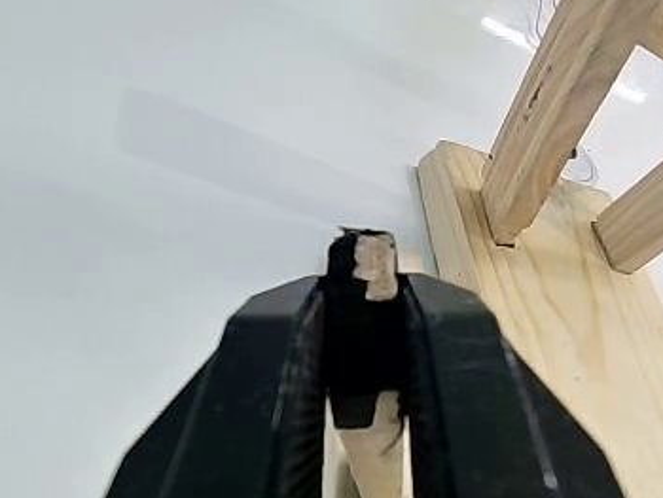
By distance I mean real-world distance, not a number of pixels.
The point at (x=626, y=459) is how far from the point at (x=50, y=231)? No need to be exact.

~0.24 m

in the picture how much farther away the point at (x=580, y=311) is than the point at (x=609, y=67)
No need to be exact.

~0.06 m

Can you tell how far the point at (x=372, y=118) is from the camera? No need to be exact.

~0.34 m

From where this photo was taken, how far away is the point at (x=626, y=459)? No need to be exact.

~0.24 m

Which is the closer of the two, the point at (x=470, y=320) or the point at (x=50, y=231)?

the point at (x=470, y=320)

What is the distance between the point at (x=470, y=320) and the point at (x=84, y=23), measured point to point? No need to be exact.

~0.28 m

The point at (x=84, y=23): more than 0.5 m from the lens or not?

nope

